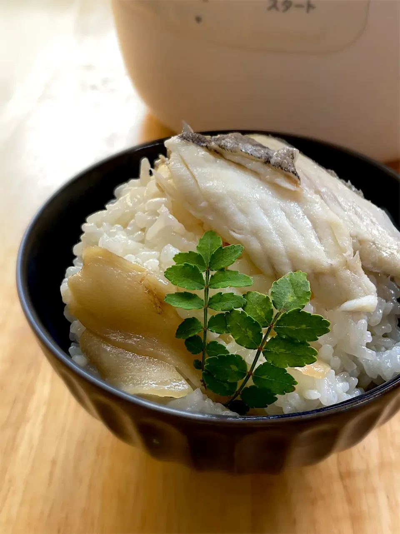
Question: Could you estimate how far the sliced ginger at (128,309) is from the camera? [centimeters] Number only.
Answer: 22.3

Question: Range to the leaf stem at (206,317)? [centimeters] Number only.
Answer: 20.7

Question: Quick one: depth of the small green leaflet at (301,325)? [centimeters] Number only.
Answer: 19.8

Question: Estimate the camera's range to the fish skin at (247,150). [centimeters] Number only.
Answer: 24.1

